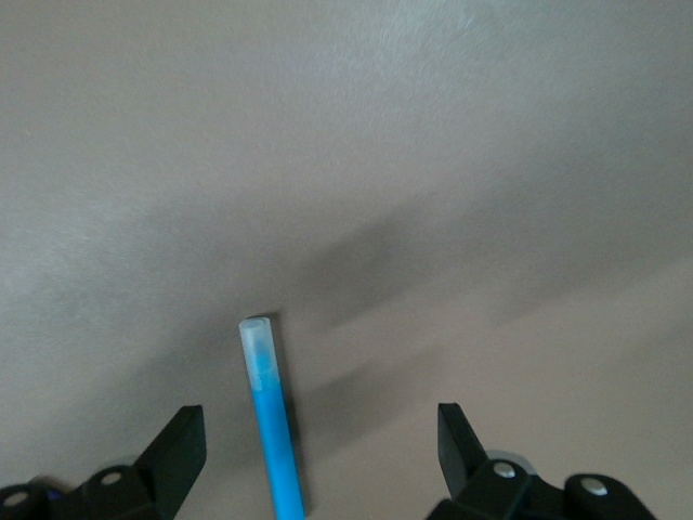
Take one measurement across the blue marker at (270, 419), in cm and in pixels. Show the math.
Actual size ≈ 1.5 cm
Opposite edges: (257, 422), (286, 417)
Apparent size = √((286 - 257)² + (422 - 417)²) = 29 px
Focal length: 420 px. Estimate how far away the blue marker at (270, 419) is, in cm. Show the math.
Distance = focal length · actual size / apparent size = 420 · 1.5 / 29 = 21.7 cm
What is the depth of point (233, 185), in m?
0.20
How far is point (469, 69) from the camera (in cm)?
18.9
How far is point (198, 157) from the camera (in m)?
0.19
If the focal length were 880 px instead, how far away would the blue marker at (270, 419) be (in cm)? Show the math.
Distance = focal length · actual size / apparent size = 880 · 1.5 / 29 = 45.5 cm
